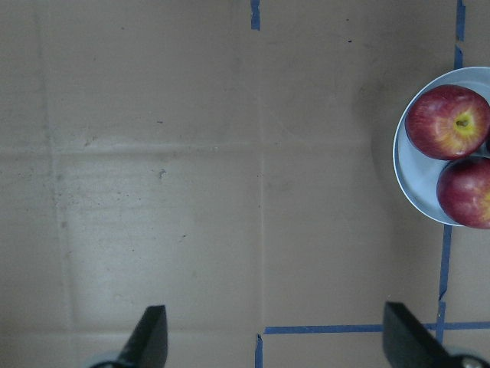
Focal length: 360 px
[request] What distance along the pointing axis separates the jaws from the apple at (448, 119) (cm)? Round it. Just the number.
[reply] 21
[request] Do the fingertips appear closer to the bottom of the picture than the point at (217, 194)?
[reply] yes
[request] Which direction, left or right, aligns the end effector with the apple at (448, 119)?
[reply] right
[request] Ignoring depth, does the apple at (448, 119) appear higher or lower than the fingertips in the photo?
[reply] higher
